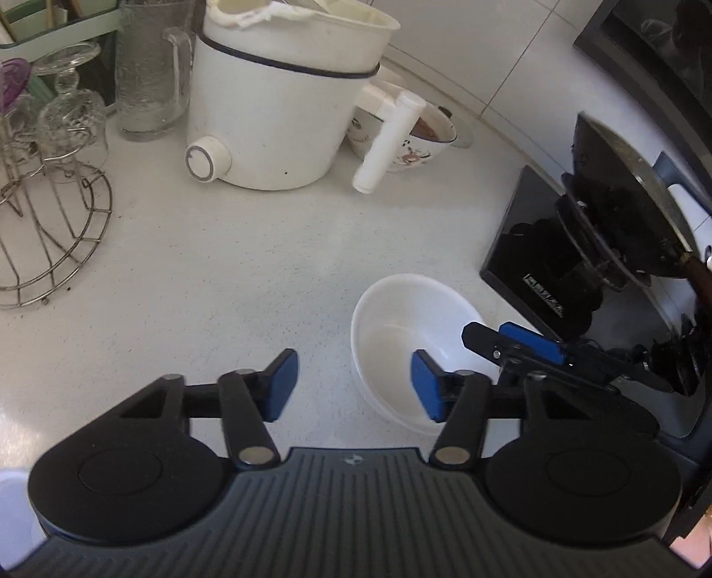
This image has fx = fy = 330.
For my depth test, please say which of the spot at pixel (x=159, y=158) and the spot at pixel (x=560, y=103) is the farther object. The spot at pixel (x=560, y=103) sits farther back.
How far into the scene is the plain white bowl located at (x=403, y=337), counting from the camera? The camera is 264 mm from the plain white bowl located at (x=403, y=337).
